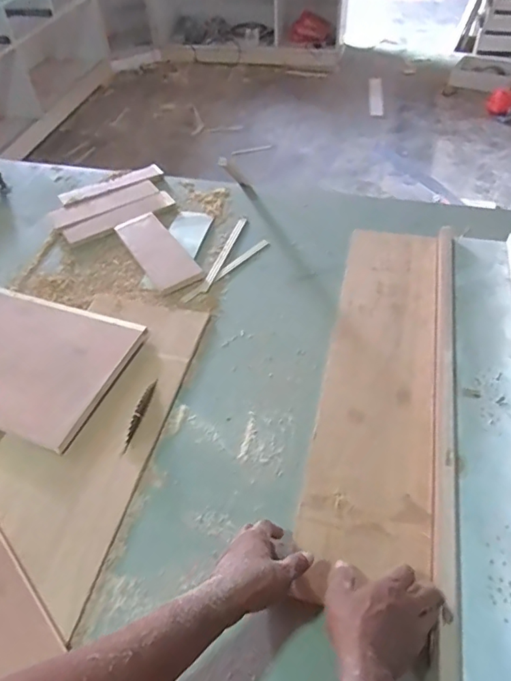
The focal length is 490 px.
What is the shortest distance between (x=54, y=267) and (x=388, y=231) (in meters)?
0.718

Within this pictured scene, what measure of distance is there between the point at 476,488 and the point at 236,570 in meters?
0.367

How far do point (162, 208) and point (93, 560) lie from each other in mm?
799

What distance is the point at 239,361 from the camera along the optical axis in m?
0.847

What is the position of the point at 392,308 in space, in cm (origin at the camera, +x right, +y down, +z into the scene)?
(25.2, -5.8, 90.1)

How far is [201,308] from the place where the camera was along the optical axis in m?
0.934

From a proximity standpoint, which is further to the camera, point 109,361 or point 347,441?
point 109,361

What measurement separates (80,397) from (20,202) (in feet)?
2.313

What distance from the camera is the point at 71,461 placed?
72.0 centimetres

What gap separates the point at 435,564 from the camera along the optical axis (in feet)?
1.971

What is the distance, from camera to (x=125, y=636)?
39.6cm

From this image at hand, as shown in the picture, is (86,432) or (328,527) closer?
(328,527)

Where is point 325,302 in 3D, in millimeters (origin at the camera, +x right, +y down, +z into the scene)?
(132, -72, 931)

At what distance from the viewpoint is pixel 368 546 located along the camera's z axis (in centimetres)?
62.3

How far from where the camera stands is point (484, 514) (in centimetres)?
63.5

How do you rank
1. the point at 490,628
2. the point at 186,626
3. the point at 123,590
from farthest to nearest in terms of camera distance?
1. the point at 123,590
2. the point at 490,628
3. the point at 186,626

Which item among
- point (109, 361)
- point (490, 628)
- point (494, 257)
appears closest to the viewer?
point (490, 628)

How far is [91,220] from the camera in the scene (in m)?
1.144

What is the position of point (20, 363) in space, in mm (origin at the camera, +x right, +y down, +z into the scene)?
(-411, 40, 862)

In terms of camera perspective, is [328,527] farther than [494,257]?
No

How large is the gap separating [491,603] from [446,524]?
3.65 inches

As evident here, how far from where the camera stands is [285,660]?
0.546 m

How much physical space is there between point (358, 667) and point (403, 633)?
8.1cm
